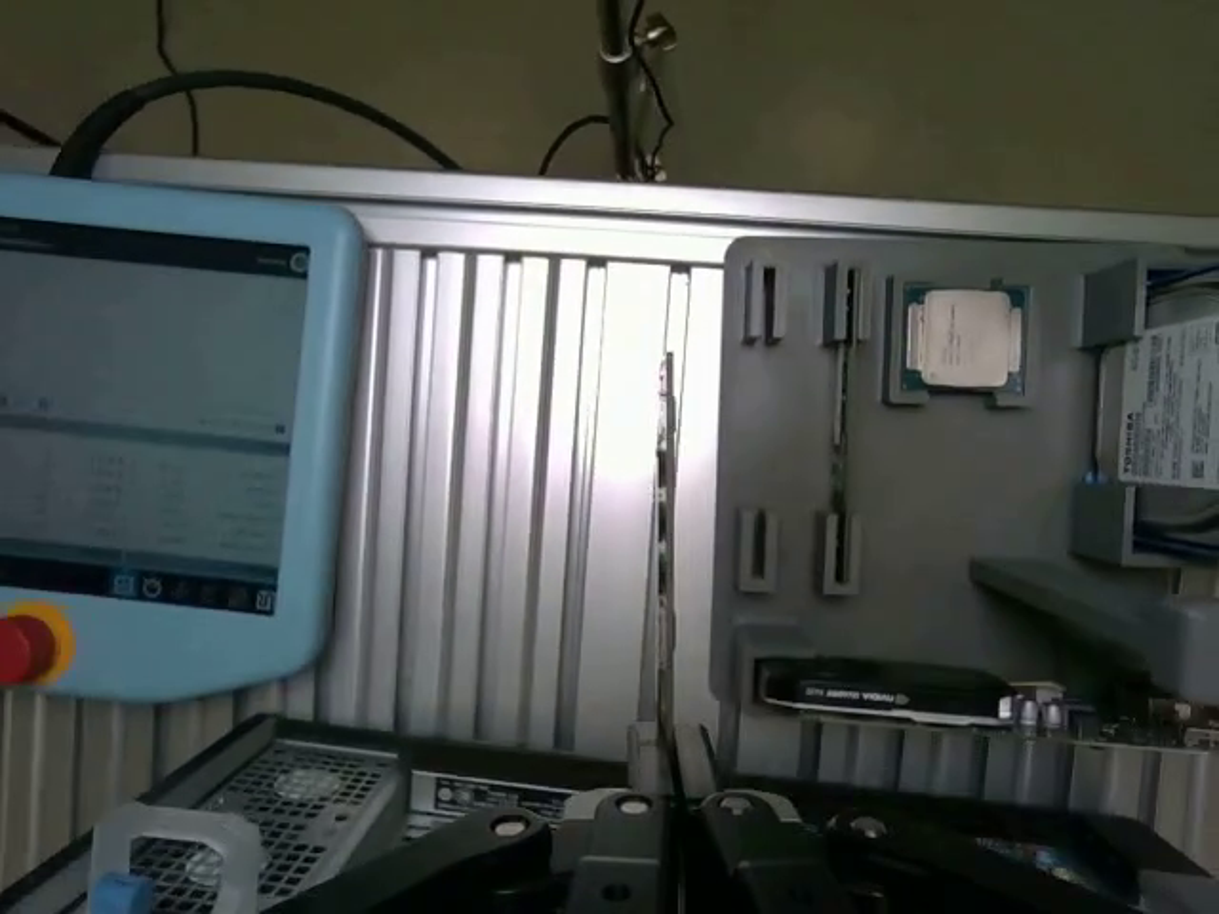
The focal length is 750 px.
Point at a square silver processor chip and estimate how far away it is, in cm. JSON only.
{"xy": [962, 332], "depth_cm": 33.0}
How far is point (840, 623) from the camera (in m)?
0.348
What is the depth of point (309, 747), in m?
0.355
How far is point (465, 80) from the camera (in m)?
1.201
